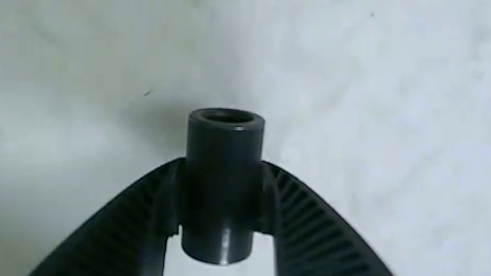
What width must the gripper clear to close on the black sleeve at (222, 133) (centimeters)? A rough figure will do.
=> 2 centimeters
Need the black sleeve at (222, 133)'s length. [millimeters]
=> 40 millimeters
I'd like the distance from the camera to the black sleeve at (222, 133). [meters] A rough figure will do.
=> 0.12 meters
